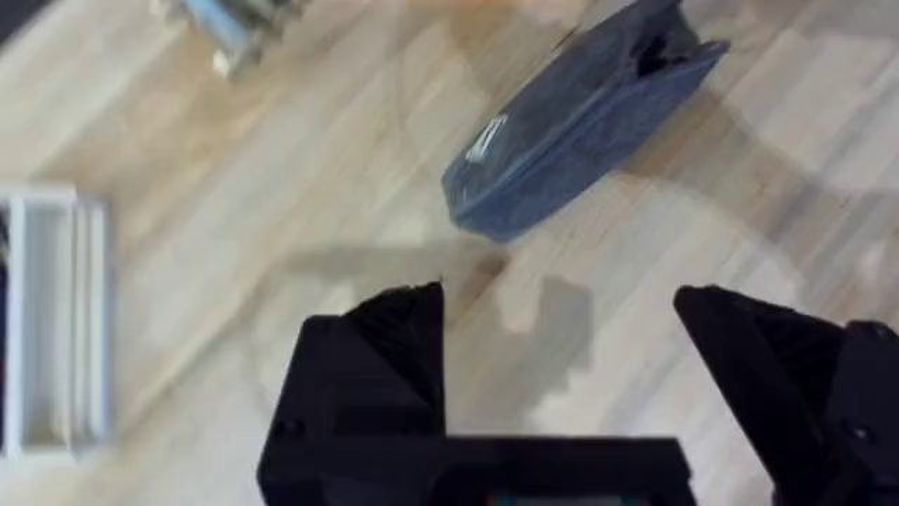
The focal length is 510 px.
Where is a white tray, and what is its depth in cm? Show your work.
Position in the image: (51, 323)
Endpoints: (56, 184), (56, 447)
Size in pixels = 447 − 184 = 263 px
Physical size ≈ 18.2 cm
Depth = focal length × physical size ÷ size in pixels = 510 × 18.2 ÷ 263 = 35.3 cm
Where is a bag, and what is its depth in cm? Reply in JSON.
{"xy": [571, 127], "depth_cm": 32.9}
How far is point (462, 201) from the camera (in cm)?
36.6
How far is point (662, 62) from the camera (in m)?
0.35
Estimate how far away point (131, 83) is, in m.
0.41
